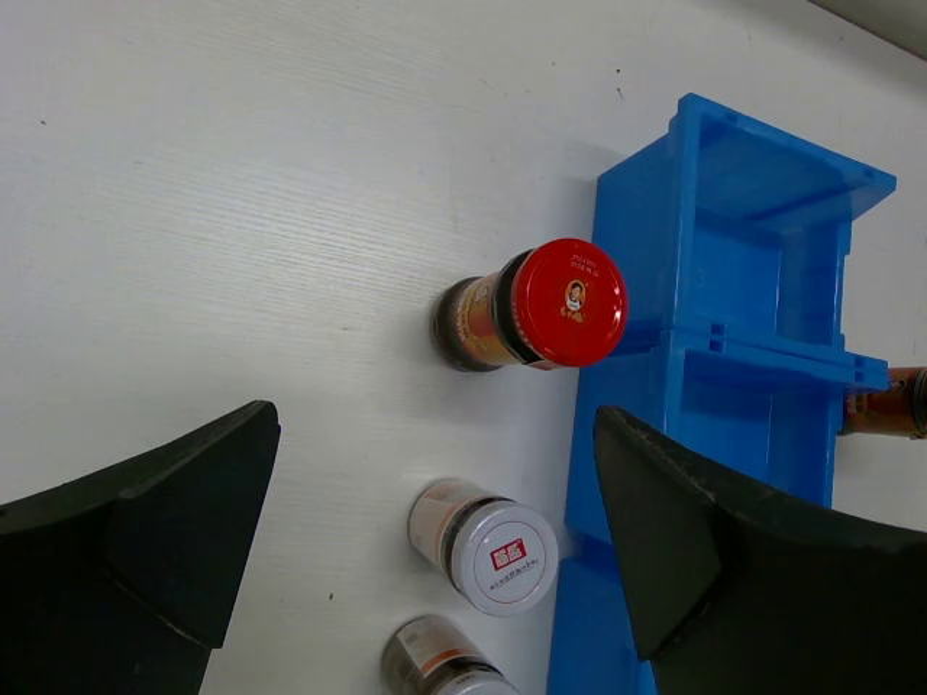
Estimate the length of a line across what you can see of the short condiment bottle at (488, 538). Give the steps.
Real size ~ 5.6 cm
Edge pixels: (449, 578), (522, 505)
Size in the image = sqrt((522 - 449)**2 + (578 - 505)**2) = 103 px
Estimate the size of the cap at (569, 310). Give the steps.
Real size ~ 6.4 cm
Edge pixels: (569, 239), (569, 365)
Size in the image = 365 - 239 = 126 px
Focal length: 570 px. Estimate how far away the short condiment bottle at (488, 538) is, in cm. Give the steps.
Distance = focal length * real size / size in the image = 570 * 5.6 / 103 = 31.0 cm
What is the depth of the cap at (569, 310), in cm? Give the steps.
Distance = focal length * real size / size in the image = 570 * 6.4 / 126 = 29.0 cm
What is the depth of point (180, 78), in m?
0.35
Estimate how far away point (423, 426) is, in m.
0.40
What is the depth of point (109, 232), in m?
0.33
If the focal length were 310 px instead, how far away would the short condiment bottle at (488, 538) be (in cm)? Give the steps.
Distance = focal length * real size / size in the image = 310 * 5.6 / 103 = 16.9 cm
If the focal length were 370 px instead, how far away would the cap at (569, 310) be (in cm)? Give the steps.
Distance = focal length * real size / size in the image = 370 * 6.4 / 126 = 18.8 cm
